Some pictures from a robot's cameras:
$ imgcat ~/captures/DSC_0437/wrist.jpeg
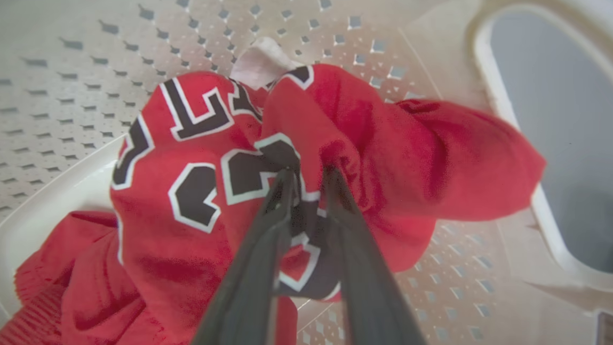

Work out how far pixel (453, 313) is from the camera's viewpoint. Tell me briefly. 154 mm, roughly.
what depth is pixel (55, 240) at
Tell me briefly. I'd say 173 mm.
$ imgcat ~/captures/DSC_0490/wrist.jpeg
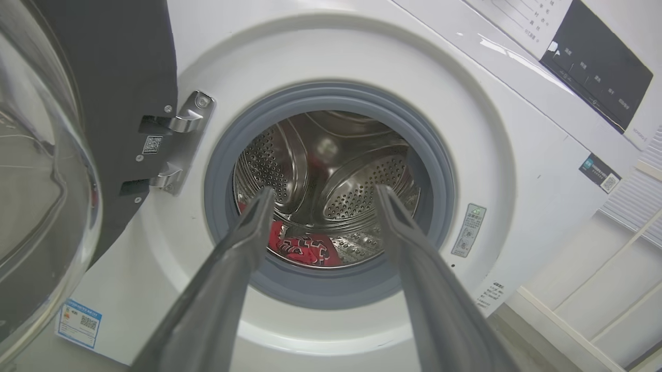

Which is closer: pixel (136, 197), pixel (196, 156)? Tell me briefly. Pixel (136, 197) sits closer.
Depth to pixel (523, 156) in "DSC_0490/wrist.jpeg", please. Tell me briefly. Somewhere near 308 mm.
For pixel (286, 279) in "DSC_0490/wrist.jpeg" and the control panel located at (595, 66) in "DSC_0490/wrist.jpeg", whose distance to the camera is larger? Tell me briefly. That's pixel (286, 279) in "DSC_0490/wrist.jpeg".
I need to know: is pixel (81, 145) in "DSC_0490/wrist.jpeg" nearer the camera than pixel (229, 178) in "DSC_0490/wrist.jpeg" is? yes
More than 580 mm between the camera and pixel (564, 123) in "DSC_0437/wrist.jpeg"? no
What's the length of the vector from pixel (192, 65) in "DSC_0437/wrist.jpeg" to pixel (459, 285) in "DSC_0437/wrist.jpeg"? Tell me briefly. 193 mm or so.
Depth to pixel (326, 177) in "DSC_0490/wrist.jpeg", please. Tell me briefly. Depth: 760 mm.
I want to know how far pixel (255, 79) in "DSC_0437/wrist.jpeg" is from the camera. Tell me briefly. Somewhere near 172 mm.
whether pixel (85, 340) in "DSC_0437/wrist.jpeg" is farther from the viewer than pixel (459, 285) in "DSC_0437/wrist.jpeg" no
